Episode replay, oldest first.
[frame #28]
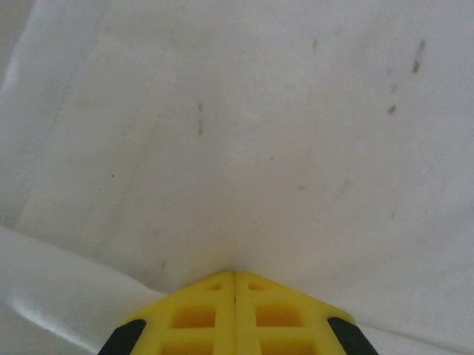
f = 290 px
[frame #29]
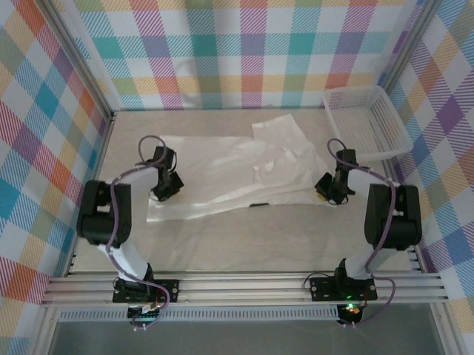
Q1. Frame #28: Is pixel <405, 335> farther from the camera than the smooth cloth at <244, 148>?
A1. yep

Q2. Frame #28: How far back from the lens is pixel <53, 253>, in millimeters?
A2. 84

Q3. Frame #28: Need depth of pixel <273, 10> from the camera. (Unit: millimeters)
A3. 77

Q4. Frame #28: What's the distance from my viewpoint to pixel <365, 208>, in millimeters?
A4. 93

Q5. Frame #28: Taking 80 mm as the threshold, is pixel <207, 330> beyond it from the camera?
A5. nope

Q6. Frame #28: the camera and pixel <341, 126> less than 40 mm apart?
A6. nope

